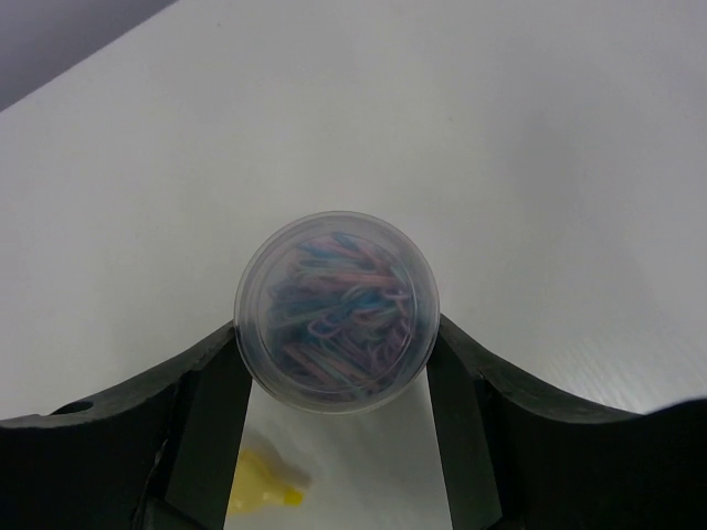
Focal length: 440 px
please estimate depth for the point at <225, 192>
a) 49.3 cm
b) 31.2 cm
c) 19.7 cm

c) 19.7 cm

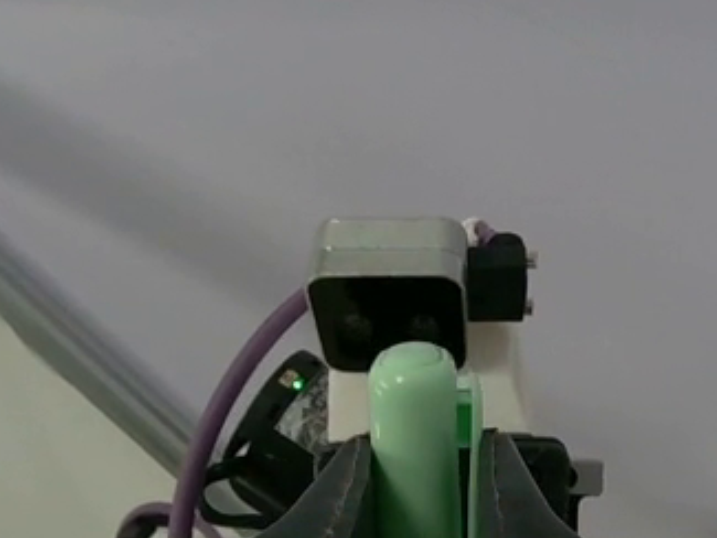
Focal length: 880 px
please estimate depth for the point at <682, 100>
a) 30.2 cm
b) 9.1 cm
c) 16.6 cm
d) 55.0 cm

d) 55.0 cm

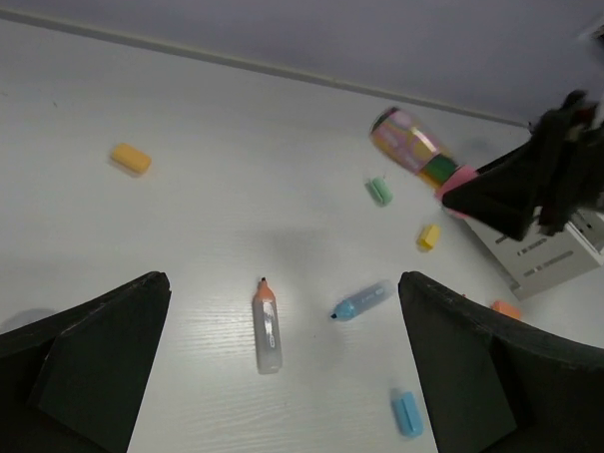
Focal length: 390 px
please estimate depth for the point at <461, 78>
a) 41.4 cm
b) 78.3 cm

b) 78.3 cm

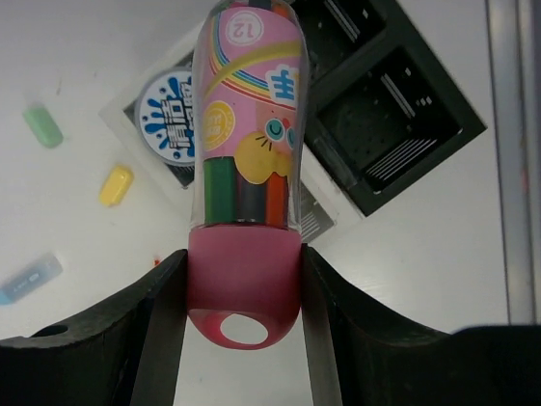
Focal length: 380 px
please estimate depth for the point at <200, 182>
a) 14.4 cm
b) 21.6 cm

a) 14.4 cm

